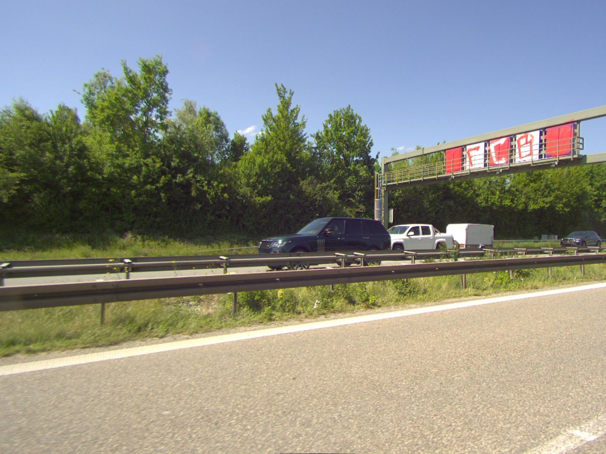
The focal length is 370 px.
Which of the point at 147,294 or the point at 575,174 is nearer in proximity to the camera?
the point at 147,294

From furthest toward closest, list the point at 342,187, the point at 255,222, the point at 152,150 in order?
the point at 342,187
the point at 255,222
the point at 152,150

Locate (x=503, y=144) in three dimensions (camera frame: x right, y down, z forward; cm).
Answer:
(1362, -535, 2476)

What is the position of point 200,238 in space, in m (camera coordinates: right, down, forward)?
(-7.72, 0.83, 28.53)

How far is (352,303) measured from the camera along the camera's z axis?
6950 mm

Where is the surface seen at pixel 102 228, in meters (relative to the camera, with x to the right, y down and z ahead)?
(-13.95, 0.09, 26.58)

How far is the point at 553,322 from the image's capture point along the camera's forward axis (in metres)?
5.60

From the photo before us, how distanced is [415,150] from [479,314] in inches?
1094

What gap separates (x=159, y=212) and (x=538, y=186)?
158 feet

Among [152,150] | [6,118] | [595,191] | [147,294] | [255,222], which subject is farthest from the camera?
[595,191]

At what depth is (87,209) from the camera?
26.3 metres

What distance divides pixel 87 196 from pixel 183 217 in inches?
255

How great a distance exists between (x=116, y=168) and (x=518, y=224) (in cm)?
4790

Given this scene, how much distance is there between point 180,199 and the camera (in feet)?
101

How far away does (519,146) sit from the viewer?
78.2 feet

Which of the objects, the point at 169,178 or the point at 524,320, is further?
the point at 169,178

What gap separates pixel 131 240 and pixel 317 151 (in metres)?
20.0

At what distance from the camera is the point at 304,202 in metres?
33.6

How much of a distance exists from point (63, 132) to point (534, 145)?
3105cm

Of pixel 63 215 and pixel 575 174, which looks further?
pixel 575 174

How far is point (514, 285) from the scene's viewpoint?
9.12 metres

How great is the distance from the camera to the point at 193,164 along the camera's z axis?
30.1m

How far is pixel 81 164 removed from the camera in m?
26.4
